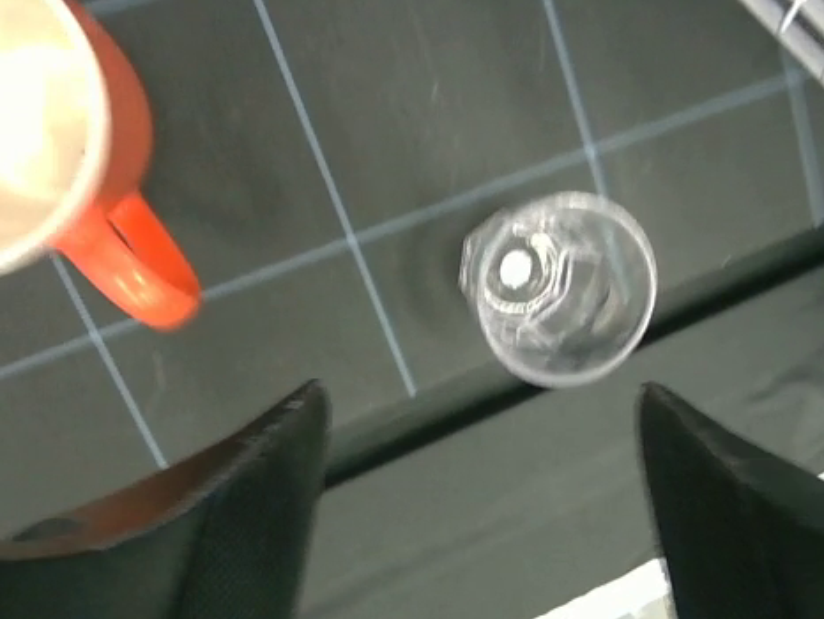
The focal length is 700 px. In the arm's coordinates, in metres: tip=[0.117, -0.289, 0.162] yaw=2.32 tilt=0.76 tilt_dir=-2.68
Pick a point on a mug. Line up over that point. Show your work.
Mug: at (41, 124)
Where the gripper would land: (388, 312)
Error right in the image ≈ -0.123 m
Error up in the image ≈ 0.072 m
Image right, in the arm's axes = (cos(yaw), sin(yaw)) = (cos(2.32), sin(2.32)) = (-0.681, 0.732)
Image up, in the arm's axes = (-sin(yaw), cos(yaw)) = (-0.732, -0.681)
Move = error right * image right + error up * image up = -0.123 * (-0.681, 0.732) + 0.072 * (-0.732, -0.681) = (0.031, -0.139) m
Goal = tip + move = (0.117, -0.289) + (0.031, -0.139) = (0.148, -0.428) m
Distance to move = sqrt(0.031^2 + (-0.139)^2) = 0.142 m
Lined up before the move (within 0.02 m)? 0.142 >= 0.02, so no
